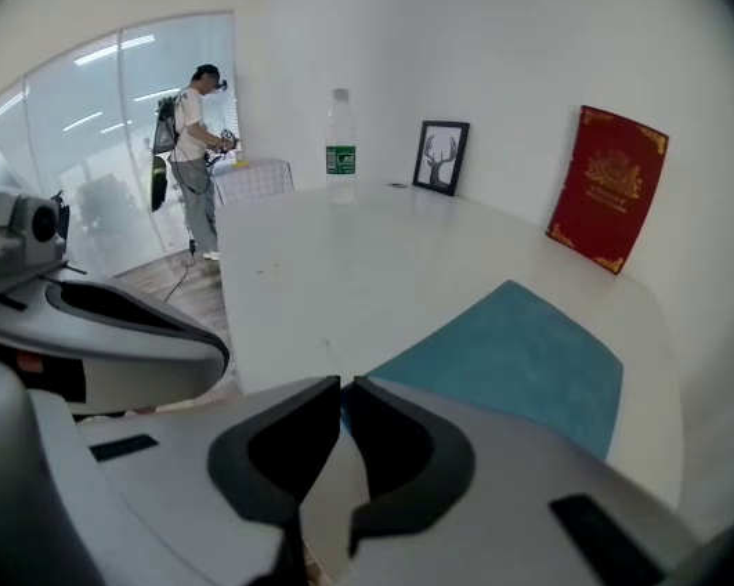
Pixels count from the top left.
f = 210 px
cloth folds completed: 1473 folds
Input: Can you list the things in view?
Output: There's a plastic water bottle, a framed deer picture, a red book-like item with gold trim, a blue-green cloth, a checkered cloth and a person in the background.
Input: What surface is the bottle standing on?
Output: A white tabletop
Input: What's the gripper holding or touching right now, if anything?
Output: Looks like the blue-green cloth's corner
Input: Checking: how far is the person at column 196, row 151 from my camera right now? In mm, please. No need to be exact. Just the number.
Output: 978
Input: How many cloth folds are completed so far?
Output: 1473 folds have been completed.
